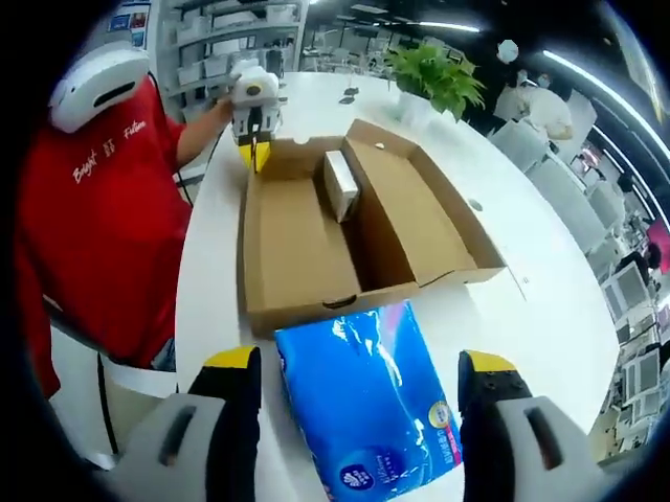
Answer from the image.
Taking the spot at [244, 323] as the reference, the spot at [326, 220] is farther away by 11.2 cm.
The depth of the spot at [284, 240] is 30.9 cm.
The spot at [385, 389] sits 11.0 cm from the camera.
